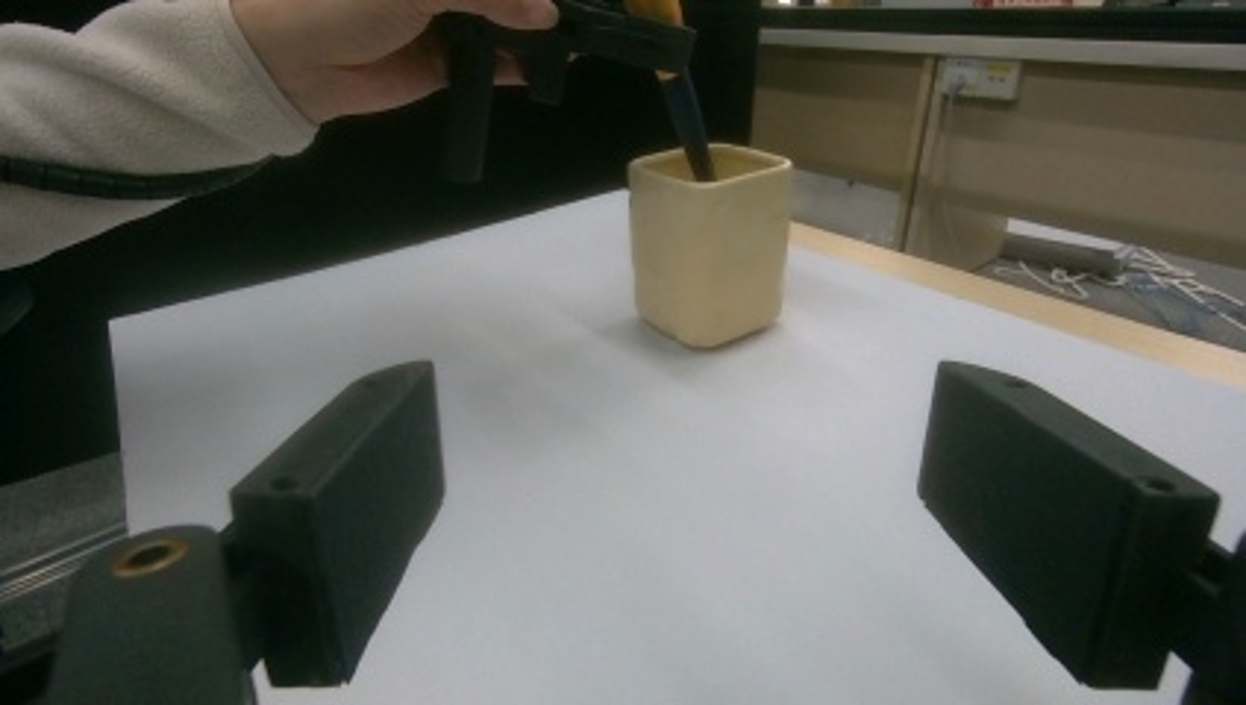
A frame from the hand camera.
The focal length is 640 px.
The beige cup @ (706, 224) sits 36 centimetres from the camera.
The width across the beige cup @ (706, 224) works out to 9 centimetres.
